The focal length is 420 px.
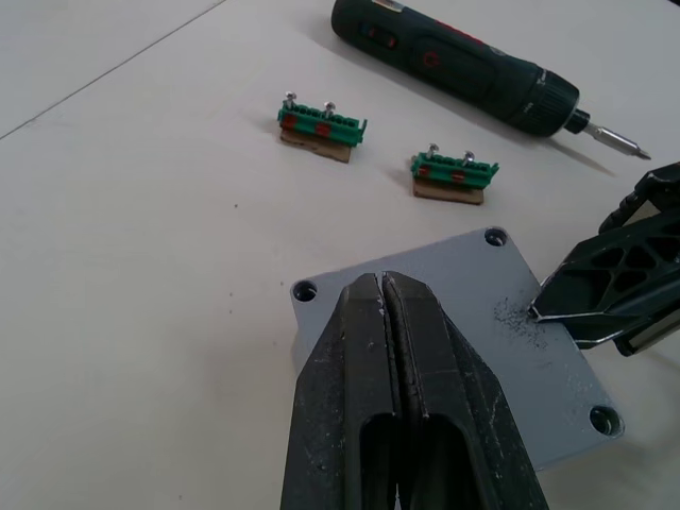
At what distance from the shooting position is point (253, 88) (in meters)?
0.26

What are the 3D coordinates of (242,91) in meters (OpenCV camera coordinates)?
(-0.060, -0.100, 0.256)

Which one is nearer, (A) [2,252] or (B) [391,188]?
(A) [2,252]

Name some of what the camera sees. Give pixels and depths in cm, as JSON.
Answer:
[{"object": "lid", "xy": [469, 309], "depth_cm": 12.5}]

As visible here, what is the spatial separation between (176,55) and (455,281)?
0.761ft

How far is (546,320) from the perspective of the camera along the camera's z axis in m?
0.12

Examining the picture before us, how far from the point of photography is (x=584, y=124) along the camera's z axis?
10.52 inches

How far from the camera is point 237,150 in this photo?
0.23 metres

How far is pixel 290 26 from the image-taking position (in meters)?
0.30

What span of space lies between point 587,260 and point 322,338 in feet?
0.32

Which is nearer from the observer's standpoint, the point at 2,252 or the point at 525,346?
the point at 525,346

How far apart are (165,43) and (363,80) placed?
130mm

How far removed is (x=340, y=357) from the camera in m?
0.07

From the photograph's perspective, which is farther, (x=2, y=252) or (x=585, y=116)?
(x=585, y=116)

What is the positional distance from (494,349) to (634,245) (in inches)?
2.14

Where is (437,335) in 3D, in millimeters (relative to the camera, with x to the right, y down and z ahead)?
(16, 14, 70)

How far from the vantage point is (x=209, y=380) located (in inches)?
6.54

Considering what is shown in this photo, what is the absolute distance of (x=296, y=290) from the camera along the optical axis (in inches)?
5.28
